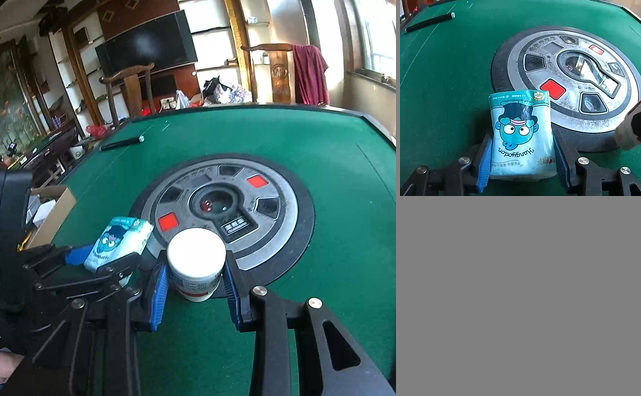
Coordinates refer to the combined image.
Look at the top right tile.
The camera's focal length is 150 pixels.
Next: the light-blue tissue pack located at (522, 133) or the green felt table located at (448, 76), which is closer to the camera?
The light-blue tissue pack, I think.
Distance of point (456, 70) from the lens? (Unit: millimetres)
179 millimetres.
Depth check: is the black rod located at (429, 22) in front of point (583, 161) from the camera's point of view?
No
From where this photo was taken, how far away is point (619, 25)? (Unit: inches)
Roughly 11.7 inches from the viewpoint.
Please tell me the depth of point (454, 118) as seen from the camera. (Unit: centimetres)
The camera is 13.8 centimetres from point (454, 118).
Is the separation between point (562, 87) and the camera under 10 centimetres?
No
